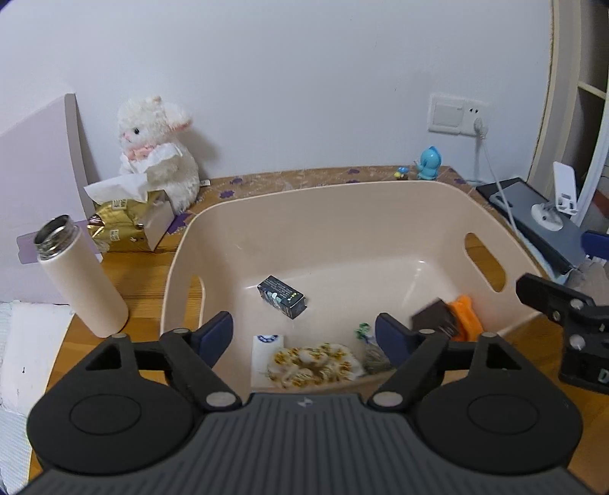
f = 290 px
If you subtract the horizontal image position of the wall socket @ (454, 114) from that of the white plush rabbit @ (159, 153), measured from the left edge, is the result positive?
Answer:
no
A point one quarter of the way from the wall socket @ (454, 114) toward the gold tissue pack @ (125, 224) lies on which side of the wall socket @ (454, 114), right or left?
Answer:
left
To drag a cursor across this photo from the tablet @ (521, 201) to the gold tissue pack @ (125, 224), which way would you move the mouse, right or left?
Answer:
left
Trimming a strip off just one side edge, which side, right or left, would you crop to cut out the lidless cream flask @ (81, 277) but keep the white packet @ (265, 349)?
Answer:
left
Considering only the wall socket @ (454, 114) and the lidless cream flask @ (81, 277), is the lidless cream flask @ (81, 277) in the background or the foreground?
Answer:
the foreground
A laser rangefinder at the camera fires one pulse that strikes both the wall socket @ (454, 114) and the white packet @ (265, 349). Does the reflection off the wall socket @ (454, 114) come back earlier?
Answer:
no
